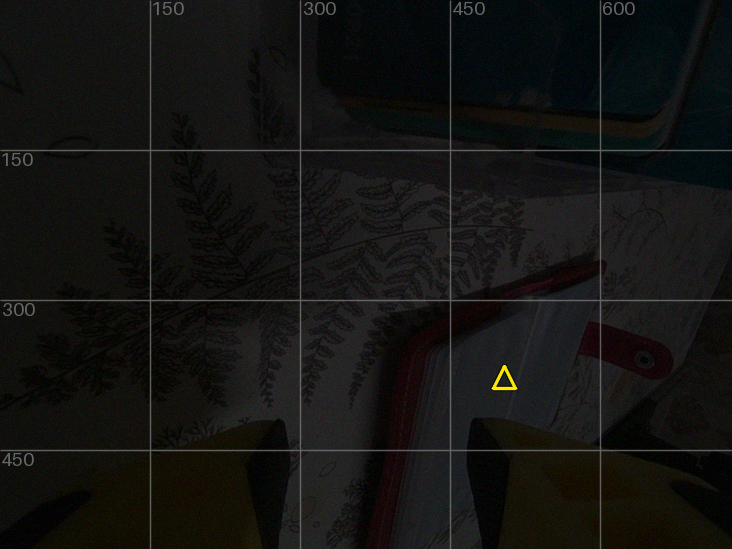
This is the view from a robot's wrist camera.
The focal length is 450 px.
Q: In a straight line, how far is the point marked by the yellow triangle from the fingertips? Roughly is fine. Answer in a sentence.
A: The fingertips are 10 centimetres from the point marked by the yellow triangle.
